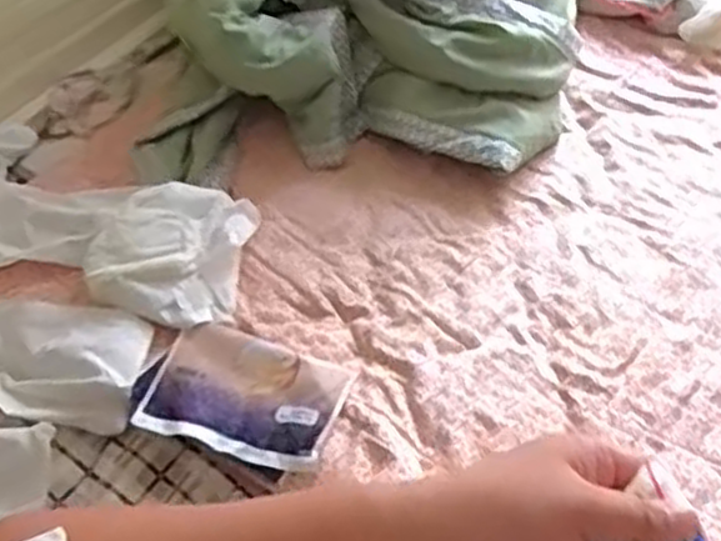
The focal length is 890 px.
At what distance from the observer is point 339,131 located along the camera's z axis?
1.111m

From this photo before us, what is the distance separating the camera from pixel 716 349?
0.973 meters

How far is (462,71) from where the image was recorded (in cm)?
114.3

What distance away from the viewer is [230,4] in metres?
1.129

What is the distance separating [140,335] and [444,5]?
565 millimetres

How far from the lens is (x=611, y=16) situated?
1.341 meters

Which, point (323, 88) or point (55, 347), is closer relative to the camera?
point (55, 347)

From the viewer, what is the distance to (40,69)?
1.313m

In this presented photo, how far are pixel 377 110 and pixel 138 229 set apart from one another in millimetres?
339

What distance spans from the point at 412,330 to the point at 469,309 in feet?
0.249

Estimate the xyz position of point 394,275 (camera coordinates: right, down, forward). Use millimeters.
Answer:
(43, 5, 1076)

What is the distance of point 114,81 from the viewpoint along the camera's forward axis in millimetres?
1291

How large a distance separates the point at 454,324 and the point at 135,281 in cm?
35.8

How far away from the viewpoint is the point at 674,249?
107.3 centimetres

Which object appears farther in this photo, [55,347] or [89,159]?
[89,159]

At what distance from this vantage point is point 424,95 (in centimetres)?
115.2

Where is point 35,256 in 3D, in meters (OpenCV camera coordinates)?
(-0.375, -0.018, 1.082)

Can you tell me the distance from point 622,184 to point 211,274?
1.775 ft

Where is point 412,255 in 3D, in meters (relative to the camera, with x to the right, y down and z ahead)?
(0.066, -0.019, 1.082)

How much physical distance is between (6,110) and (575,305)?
0.797 metres

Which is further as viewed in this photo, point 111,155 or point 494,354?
point 111,155
